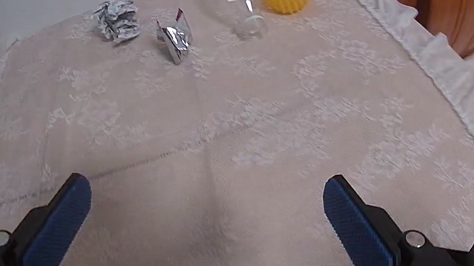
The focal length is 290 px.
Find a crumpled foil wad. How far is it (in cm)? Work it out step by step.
Position in the image: (117, 19)
Edges: (97, 28), (136, 14)
Span in the image = √((136 - 97)² + (28 - 14)²) = 41 px
Real span ≈ 5.4 cm
Depth = focal length · real span / span in the image = 290 · 5.4 / 41 = 38.2 cm
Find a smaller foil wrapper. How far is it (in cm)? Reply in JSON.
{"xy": [174, 38], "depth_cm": 31.4}
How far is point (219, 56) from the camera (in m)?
0.334
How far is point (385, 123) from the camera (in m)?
0.252
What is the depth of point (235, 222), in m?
0.218
